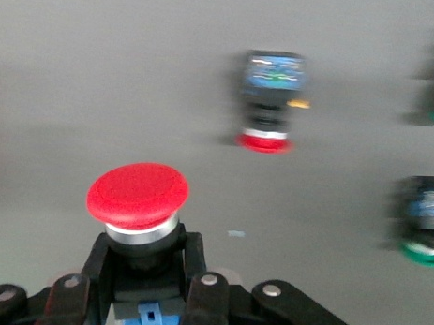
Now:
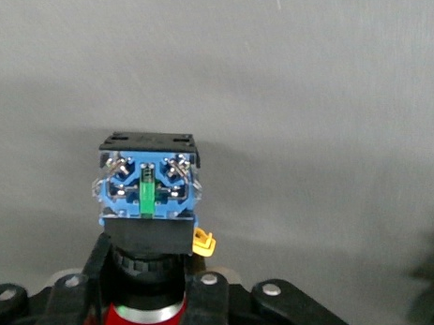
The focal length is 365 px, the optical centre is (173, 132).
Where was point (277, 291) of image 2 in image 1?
on the gripper
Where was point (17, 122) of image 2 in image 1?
[159, 10]
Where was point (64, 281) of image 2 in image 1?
on the gripper
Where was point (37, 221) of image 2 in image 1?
[176, 74]
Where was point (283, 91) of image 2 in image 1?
out of view
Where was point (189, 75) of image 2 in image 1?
out of view
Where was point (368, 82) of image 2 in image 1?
out of view
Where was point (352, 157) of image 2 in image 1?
[375, 1]
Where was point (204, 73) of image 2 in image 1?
out of view
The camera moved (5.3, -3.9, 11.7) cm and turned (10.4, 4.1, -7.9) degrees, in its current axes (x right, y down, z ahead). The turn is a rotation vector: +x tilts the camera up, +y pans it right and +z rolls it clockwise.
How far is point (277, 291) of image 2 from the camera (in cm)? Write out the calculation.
Same point in image 1: it moves with the camera, so can't triangulate
Estimated depth ≈ 10.8 cm
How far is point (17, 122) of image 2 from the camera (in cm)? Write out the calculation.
Same point in image 1: (159, 10)
Lens distortion: small
With the camera's turn undone = (159, 10) rotated by (-10.4, -4.1, 7.9) degrees = (146, 77)
Disparity in x = 146 - 17 = 129 px
Pixels from centre = 146 - 173 = -27 px
Depth = (focal length · move right - pixels from centre · move ahead) / disparity = (365 · 5.3 - (-27) · 11.7) / 129 = (1934.5 - (-315.9)) / 129 = 2250.4 / 129 = 17.4 cm
